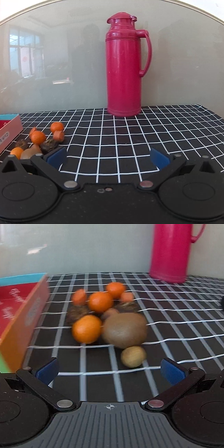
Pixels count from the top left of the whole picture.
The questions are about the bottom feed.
<question>How wide does the small yellow-brown fruit near (133, 356) measure? Report lengths in cm.</question>
<answer>3.2 cm</answer>
<question>Camera-wise, the large kiwi near (124, 329) or the tall pink thermos flask near (175, 230), which is closer?</question>
<answer>the large kiwi</answer>
